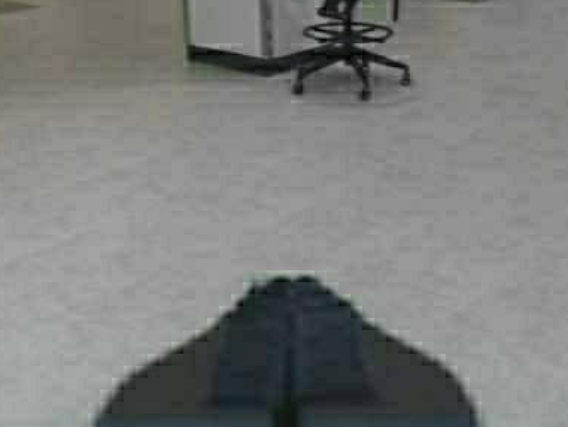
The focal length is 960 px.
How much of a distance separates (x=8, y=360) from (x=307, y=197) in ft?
4.356

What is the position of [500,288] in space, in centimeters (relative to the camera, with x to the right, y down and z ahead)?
(61.3, 21.4, 271.1)

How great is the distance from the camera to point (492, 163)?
3.712m

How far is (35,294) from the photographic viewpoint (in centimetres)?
278.1

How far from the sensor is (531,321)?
2529mm

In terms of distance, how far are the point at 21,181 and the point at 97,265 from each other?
875 millimetres

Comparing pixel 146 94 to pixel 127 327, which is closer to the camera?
pixel 127 327

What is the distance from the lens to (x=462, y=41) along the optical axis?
5766 mm

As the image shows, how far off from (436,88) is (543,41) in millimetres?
1331

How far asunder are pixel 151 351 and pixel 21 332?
15.56 inches

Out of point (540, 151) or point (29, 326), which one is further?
point (540, 151)

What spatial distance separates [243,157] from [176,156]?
26.9 cm

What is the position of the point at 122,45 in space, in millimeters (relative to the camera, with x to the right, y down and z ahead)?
(-954, -996, 5802)

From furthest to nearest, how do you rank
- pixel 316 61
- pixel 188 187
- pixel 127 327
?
pixel 316 61 > pixel 188 187 > pixel 127 327

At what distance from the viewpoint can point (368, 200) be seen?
338.3 centimetres

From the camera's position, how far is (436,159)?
379.1cm

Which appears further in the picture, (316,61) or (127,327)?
(316,61)

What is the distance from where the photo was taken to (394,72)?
5.106m

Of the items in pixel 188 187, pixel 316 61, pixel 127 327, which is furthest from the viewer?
pixel 316 61

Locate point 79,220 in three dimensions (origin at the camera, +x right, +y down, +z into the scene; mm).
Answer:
(-690, 24, 3296)

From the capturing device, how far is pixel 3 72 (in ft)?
17.143

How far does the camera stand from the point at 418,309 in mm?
2613

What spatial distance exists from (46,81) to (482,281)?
304.8 centimetres
